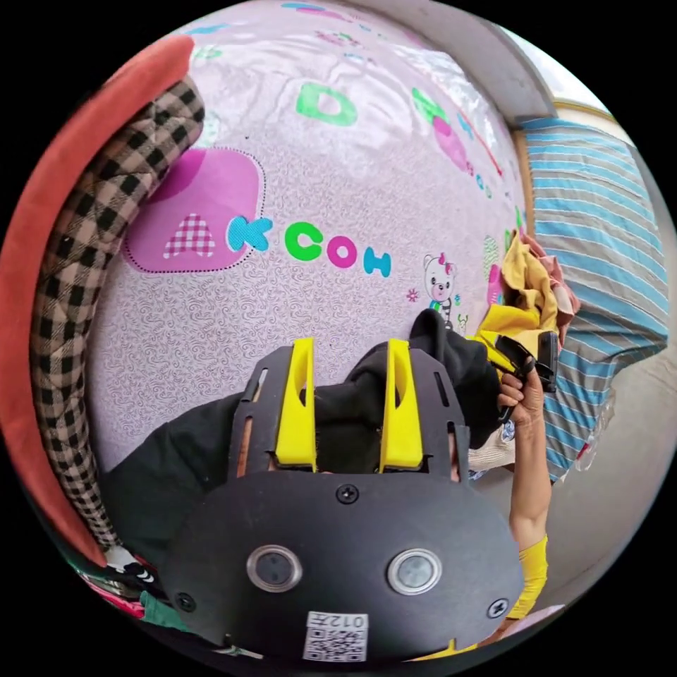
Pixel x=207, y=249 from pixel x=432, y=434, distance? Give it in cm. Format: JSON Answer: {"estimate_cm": 20.0}
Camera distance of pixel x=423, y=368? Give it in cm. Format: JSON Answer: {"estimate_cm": 9.6}
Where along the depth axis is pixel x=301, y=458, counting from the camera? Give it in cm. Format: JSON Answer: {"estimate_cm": 6.2}
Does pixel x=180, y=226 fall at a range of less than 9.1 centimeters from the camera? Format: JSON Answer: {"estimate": false}
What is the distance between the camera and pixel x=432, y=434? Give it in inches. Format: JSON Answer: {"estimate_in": 2.7}
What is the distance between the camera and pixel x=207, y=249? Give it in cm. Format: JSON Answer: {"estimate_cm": 13.4}
